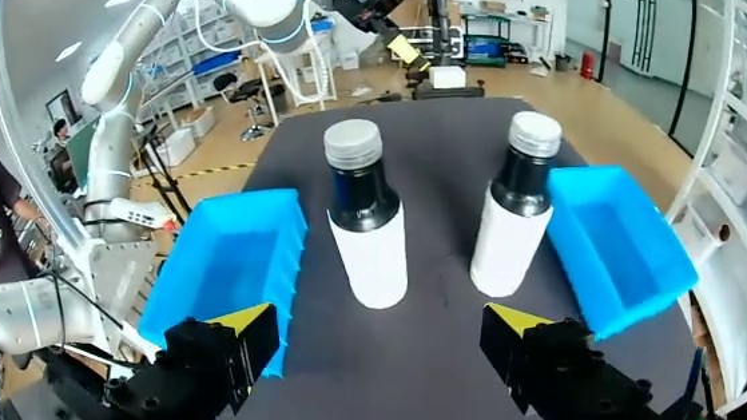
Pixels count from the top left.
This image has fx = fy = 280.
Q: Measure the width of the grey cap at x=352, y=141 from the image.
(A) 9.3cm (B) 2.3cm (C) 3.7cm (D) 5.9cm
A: (C) 3.7cm
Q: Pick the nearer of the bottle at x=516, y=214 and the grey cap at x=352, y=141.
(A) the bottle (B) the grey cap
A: (B) the grey cap
